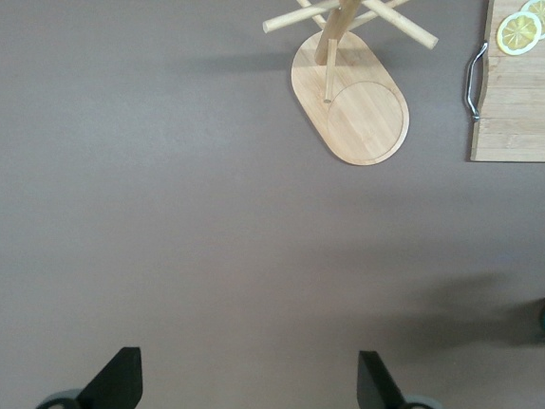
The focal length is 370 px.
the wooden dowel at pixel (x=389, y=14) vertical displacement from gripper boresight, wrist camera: up: 23.4 centimetres
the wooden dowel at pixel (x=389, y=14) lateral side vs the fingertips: right
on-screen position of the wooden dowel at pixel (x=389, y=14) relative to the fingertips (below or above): above
